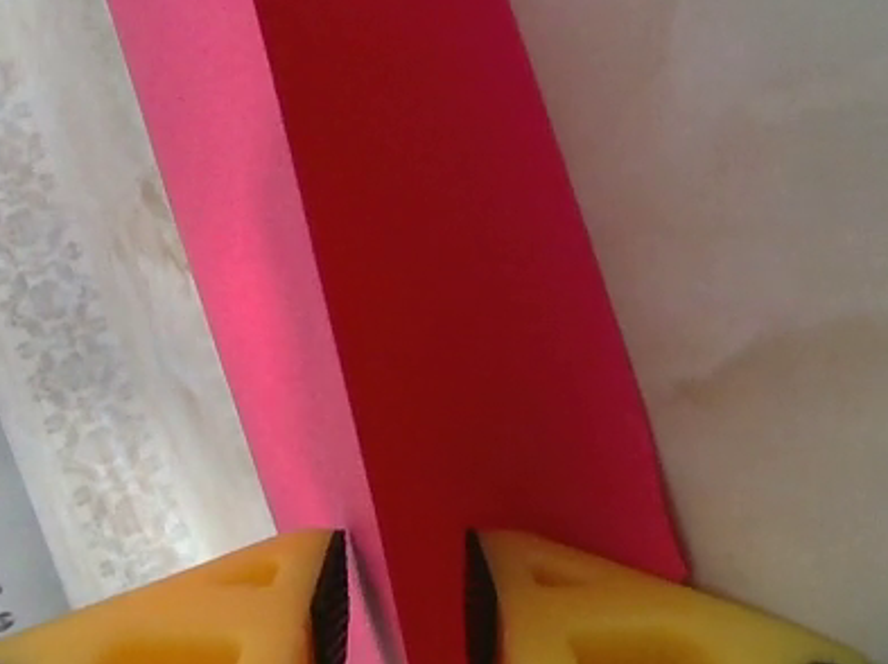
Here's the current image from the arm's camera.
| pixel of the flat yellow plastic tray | not in the image |
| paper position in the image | (403, 249) |
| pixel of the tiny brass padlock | no tiny brass padlock in this image |
